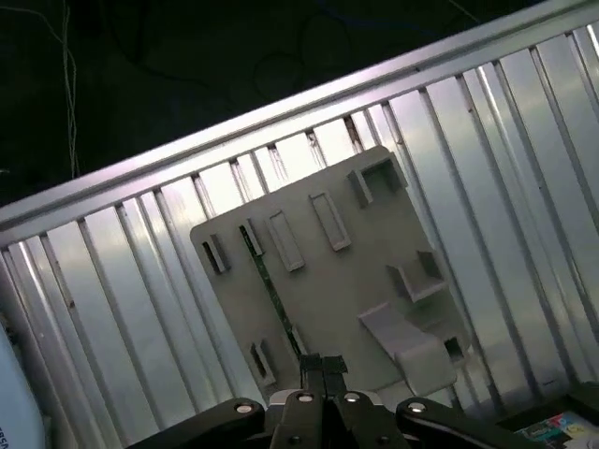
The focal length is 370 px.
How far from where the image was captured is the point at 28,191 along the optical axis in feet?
3.837

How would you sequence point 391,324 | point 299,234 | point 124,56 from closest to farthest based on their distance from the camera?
point 391,324, point 299,234, point 124,56

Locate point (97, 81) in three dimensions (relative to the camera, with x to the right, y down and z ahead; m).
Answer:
(-0.645, -0.471, 1.172)

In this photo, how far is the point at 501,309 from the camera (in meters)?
0.366

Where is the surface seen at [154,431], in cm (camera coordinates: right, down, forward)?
(-14.1, 19.8, 35.9)

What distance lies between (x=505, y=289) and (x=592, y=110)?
19.9 cm

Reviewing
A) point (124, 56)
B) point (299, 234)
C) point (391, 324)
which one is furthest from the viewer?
point (124, 56)

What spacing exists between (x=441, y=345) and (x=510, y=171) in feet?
0.756

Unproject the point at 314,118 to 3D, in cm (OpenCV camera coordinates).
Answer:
(1.4, -10.8, 36.1)

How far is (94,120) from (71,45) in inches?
9.81

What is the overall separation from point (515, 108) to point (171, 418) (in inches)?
18.11

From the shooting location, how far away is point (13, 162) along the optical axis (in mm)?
1172

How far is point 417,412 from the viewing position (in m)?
0.107

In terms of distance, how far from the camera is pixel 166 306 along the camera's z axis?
36.1 centimetres

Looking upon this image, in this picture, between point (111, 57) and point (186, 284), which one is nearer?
point (186, 284)

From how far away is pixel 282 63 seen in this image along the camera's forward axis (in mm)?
1181

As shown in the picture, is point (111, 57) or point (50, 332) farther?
point (111, 57)

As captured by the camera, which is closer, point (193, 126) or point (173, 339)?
point (173, 339)

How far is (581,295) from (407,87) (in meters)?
0.274

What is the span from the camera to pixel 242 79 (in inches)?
46.41

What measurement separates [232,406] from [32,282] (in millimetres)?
348

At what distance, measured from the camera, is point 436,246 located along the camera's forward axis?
1.199 ft

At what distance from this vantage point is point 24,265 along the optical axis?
35.9 centimetres
